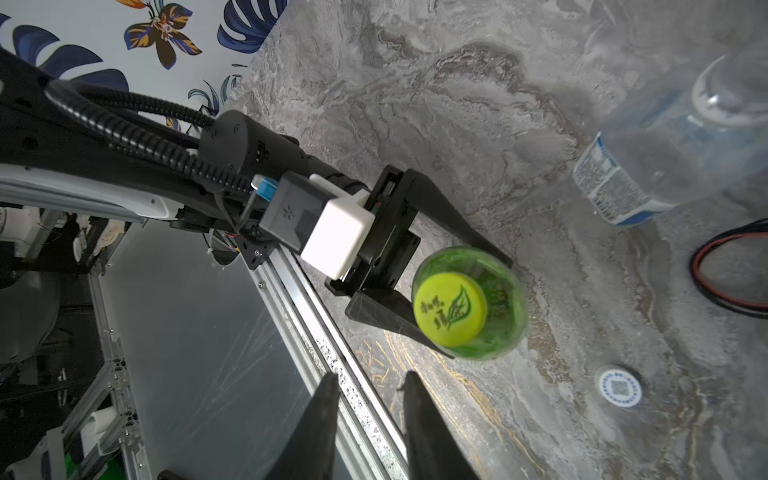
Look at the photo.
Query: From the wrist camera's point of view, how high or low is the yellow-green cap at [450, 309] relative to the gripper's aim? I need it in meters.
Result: up: 0.012 m
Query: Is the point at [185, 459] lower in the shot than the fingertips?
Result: yes
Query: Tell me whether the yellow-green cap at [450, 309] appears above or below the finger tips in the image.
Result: above
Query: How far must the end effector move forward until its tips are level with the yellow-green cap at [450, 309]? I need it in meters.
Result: 0.025 m
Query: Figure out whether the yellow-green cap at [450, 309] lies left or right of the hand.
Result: right
